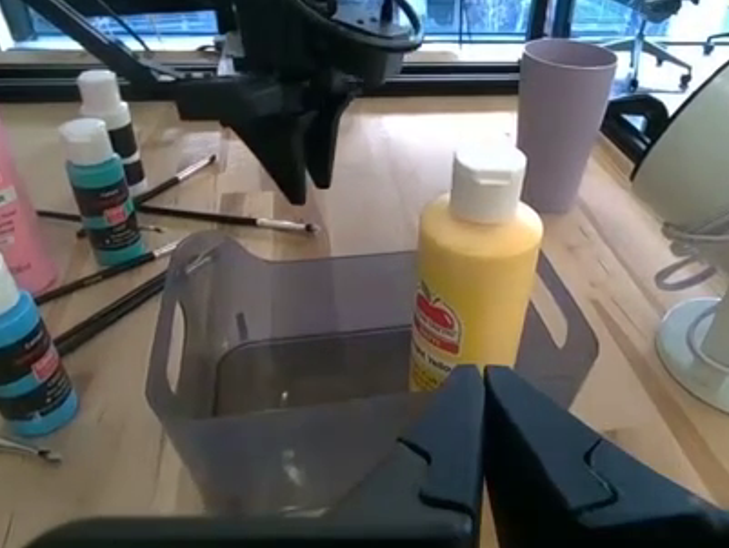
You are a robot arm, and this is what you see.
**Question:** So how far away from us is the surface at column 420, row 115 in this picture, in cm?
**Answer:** It's roughly 68.3 centimeters from the lens.

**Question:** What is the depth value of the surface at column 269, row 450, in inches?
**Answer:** Estimated at 9.7 inches.

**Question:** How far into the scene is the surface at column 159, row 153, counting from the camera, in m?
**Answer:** Estimated at 0.597 meters.

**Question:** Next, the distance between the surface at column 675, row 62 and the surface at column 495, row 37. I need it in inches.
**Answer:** About 45.5 inches apart.

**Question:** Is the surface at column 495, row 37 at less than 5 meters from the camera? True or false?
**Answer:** true

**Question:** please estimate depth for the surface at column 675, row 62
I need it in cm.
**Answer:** 347.9 centimeters or so.

